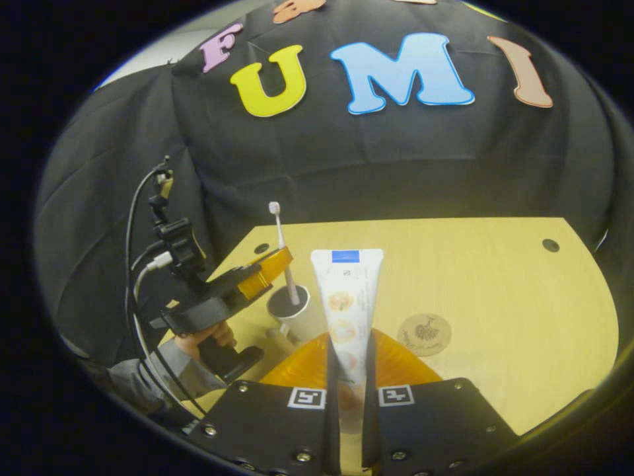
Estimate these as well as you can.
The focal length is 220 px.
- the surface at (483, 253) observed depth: 37.9 centimetres.
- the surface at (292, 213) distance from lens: 85.8 centimetres.
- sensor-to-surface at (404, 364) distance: 8.3 centimetres.
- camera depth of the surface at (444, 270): 38.7 centimetres.
